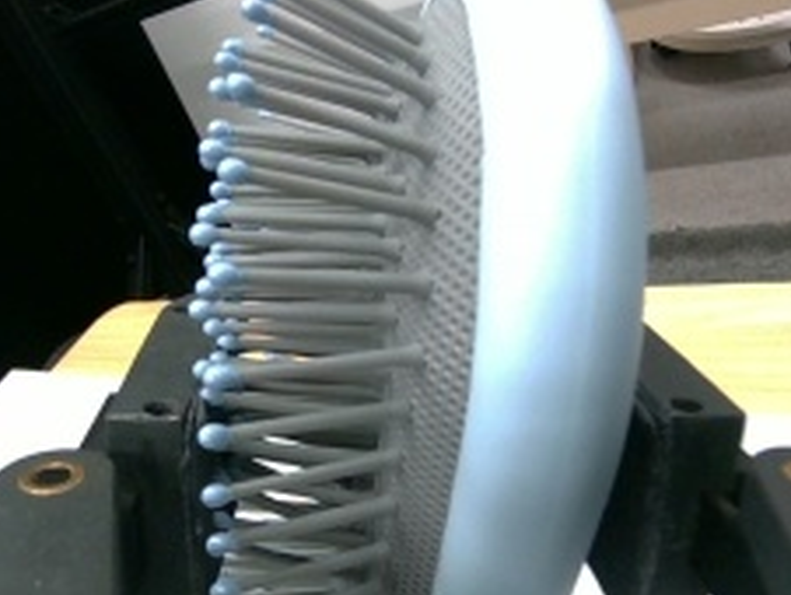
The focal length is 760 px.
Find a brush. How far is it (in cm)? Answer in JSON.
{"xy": [421, 225], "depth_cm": 7.9}
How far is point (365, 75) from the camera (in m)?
0.083
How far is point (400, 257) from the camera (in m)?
0.082
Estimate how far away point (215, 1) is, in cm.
147.4
